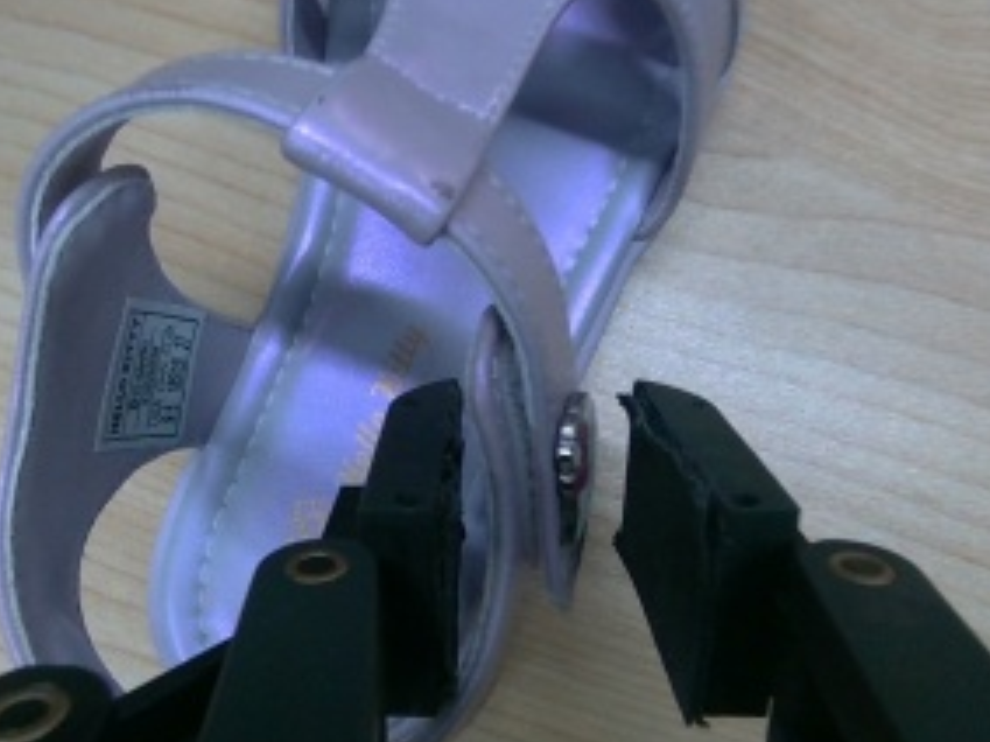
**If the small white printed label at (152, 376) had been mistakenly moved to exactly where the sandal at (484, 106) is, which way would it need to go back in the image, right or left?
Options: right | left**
left

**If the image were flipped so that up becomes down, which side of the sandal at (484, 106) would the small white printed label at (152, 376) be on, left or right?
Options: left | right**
left

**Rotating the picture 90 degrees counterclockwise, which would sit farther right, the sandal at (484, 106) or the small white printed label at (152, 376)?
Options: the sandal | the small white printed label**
the small white printed label

